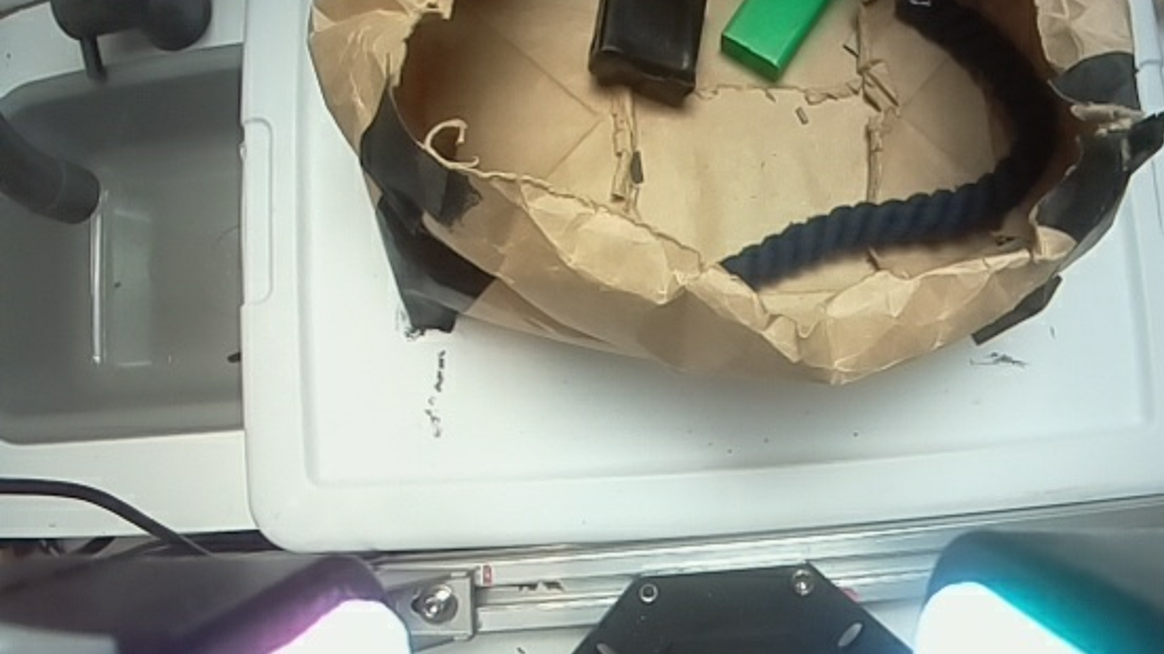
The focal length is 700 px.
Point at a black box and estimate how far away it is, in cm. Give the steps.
Pixel: (650, 20)
Endpoints: (597, 19), (699, 39)
Span in the image = √((699 - 597)² + (39 - 19)²) = 104 px
True span ≈ 4.2 cm
Distance = focal length · true span / span in the image = 700 · 4.2 / 104 = 28.3 cm
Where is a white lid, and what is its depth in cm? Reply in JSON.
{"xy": [720, 439], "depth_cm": 28.9}
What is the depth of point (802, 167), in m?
0.299
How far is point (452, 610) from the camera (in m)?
0.288
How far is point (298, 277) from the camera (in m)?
0.298
